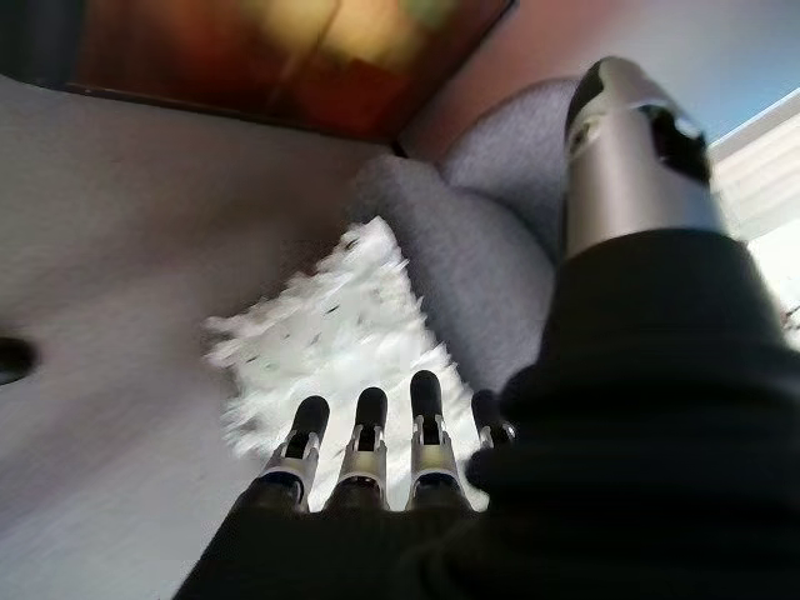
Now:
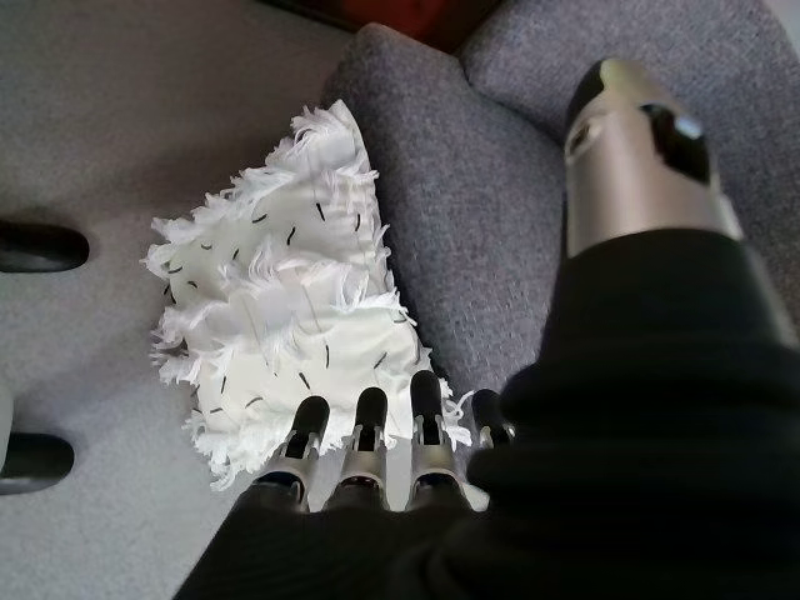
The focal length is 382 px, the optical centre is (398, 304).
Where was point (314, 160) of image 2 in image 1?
[366, 261]
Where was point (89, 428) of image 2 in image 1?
[196, 505]
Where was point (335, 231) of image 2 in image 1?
[390, 309]
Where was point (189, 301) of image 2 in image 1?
[273, 382]
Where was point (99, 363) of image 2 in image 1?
[193, 447]
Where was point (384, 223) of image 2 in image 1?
[418, 295]
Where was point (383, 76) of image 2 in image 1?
[397, 192]
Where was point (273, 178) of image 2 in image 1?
[339, 279]
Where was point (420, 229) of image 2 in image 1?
[444, 296]
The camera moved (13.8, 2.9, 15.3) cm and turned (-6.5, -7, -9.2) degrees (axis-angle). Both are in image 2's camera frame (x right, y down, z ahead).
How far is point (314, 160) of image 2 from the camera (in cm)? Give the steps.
Match in image 1: (366, 261)
Lens distortion: small
Without the rotation = (366, 261) rotated by (6.5, 7, 9.2) degrees = (423, 216)
Parallax in x = 423 - 314 = 109 px
Pixels from centre = 423 - 398 = 25 px
Depth = (focal length * move right - pixels from centre * move ahead) / parallax = (382 * 13.8 - 25 * 15.3) / 109 = (5271.6 - 382.5) / 109 = 4889.1 / 109 = 44.9 cm
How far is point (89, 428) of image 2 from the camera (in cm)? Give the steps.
Match in image 1: (196, 505)
Lens distortion: small
Without the rotation = (196, 505) rotated by (6.5, 7, 9.2) degrees = (237, 416)
Parallax in x = 237 - 89 = 148 px
Pixels from centre = 237 - 398 = -161 px
Depth = (focal length * move right - pixels from centre * move ahead) / parallax = (382 * 13.8 - (-161) * 15.3) / 148 = (5271.6 - (-2463.3)) / 148 = 7734.9 / 148 = 52.3 cm
